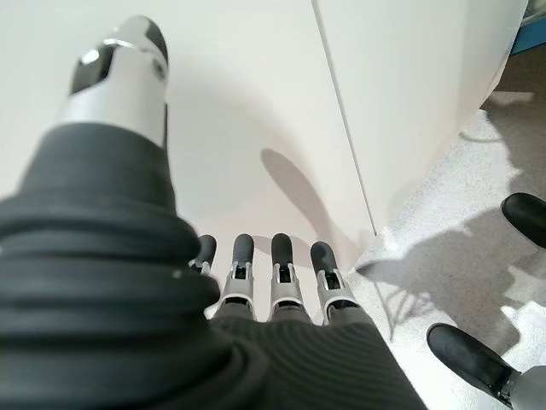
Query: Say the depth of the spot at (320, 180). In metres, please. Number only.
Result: 0.291
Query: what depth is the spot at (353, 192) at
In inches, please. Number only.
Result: 14.3
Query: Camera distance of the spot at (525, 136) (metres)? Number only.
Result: 0.578
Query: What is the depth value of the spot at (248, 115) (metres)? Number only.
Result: 0.183
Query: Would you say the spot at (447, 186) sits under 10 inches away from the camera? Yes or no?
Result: no
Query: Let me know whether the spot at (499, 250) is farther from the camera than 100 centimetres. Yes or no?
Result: no
